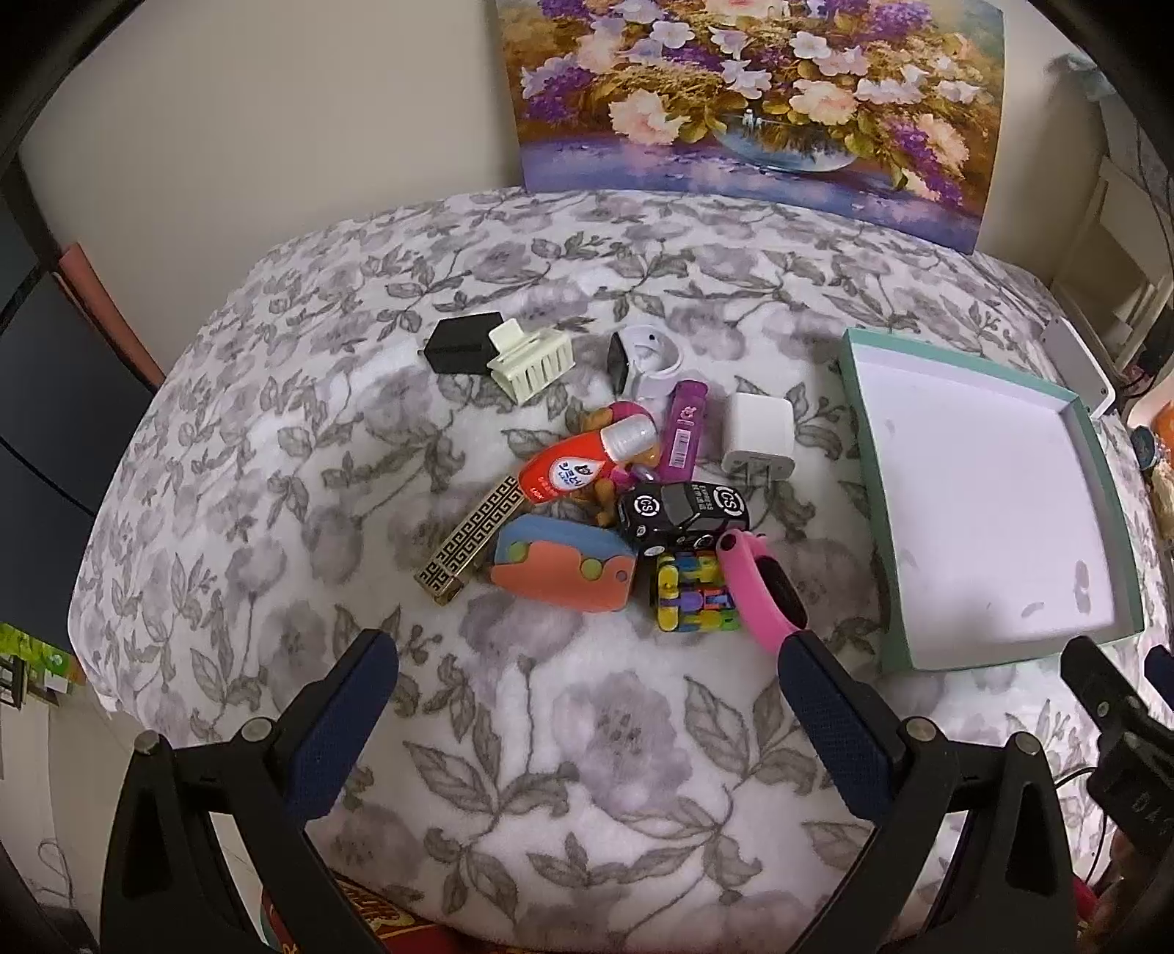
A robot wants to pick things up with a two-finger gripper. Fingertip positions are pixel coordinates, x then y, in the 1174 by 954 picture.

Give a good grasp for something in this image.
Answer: [[702, 437], [803, 448]]

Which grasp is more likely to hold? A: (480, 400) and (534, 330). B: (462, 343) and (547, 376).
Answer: A

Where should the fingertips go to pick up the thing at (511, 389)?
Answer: [[471, 382], [522, 325]]

